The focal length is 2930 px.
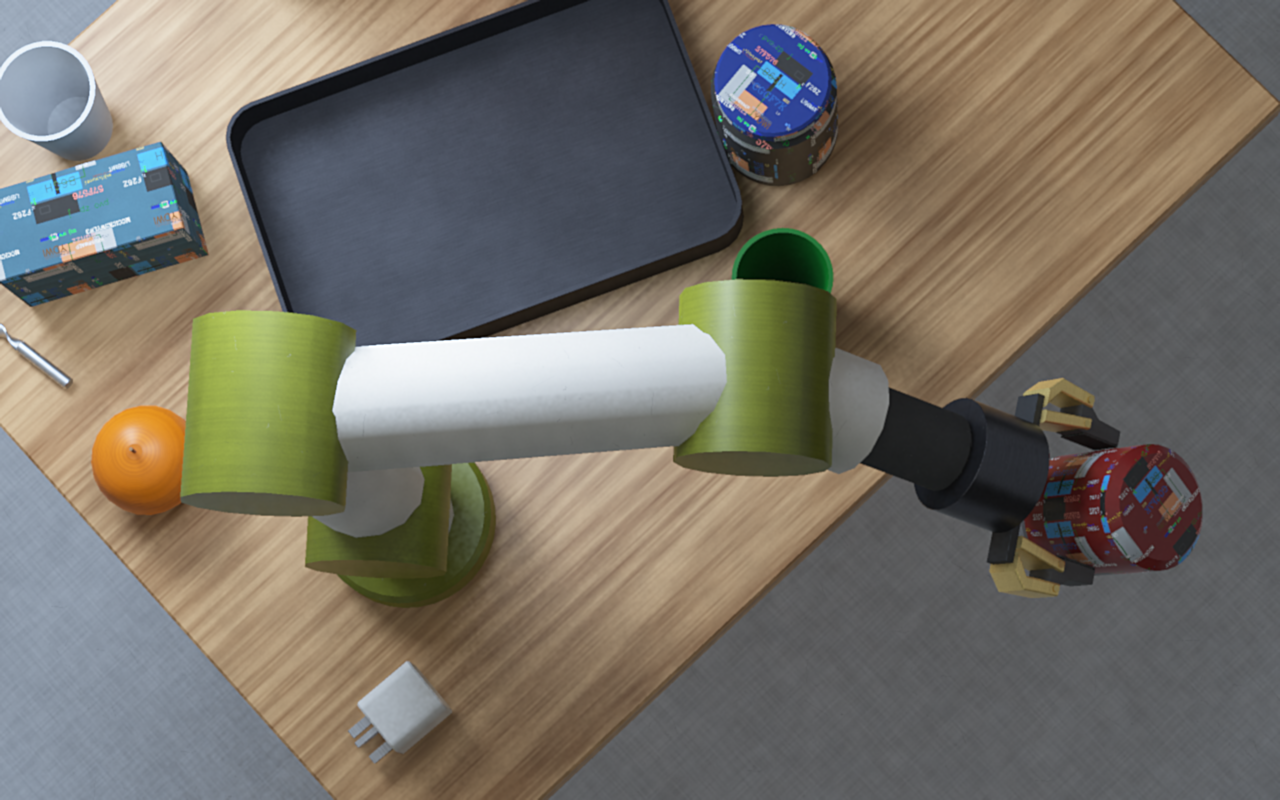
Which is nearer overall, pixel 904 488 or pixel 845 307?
pixel 845 307

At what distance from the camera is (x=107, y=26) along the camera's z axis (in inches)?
81.01

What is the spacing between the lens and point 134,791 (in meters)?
2.584

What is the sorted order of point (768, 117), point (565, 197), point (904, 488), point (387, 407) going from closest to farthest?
point (387, 407), point (768, 117), point (565, 197), point (904, 488)

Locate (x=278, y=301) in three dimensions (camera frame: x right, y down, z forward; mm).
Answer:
(-248, -68, 2012)

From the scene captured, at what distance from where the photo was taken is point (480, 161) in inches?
79.38

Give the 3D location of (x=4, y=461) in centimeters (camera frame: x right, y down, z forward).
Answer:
(-57.4, 5.6, 264.8)

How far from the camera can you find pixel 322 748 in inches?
76.87

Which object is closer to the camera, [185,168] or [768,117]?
[768,117]

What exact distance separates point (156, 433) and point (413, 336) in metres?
0.188

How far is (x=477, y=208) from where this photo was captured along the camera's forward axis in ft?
6.595

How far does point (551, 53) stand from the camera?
2027 mm

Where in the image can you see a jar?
(1119,510)

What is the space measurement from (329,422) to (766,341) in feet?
0.822

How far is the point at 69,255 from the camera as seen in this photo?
1945 millimetres

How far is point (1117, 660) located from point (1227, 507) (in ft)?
0.544

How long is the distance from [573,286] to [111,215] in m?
0.311

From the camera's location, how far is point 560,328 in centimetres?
199.3
